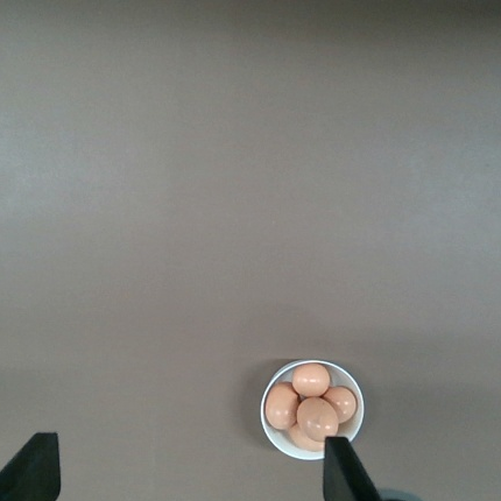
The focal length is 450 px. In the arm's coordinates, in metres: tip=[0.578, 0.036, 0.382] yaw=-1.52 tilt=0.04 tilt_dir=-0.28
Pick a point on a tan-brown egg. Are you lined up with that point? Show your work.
Tan-brown egg: pixel (340, 396)
Spot straight below the gripper: (209, 307)
Gap right in the image ≈ 0.150 m
Gap up in the image ≈ -0.101 m
Image right, in the arm's axes = (cos(yaw), sin(yaw)) = (cos(-1.52), sin(-1.52)) = (0.051, -0.999)
Image up, in the arm's axes = (-sin(yaw), cos(yaw)) = (0.999, 0.051)
Move = gap right × image right + gap up × image up = 0.150 × (0.051, -0.999) + (-0.101) × (0.999, 0.051) = (-0.093, -0.155) m
Goal = tip + move = (0.578, 0.036) + (-0.093, -0.155) = (0.485, -0.119) m
Length of the move = √((-0.093)² + (-0.155)²) = 0.181 m
Lined up (within 0.02 m)? 0.181 ≥ 0.02, so no
